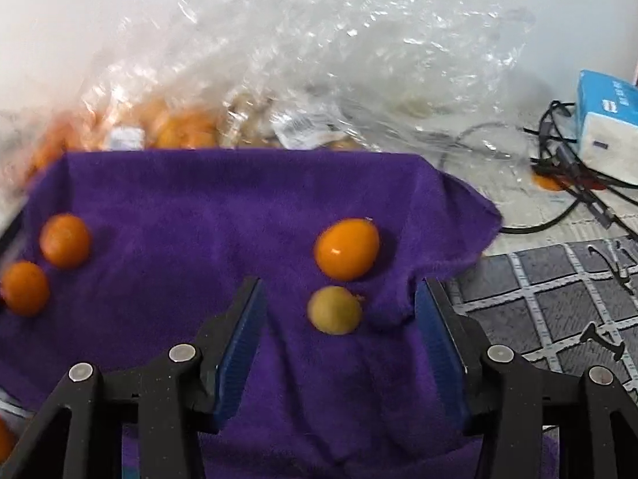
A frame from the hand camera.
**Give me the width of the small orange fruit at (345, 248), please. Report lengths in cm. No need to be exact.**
4

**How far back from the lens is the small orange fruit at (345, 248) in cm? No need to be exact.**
18

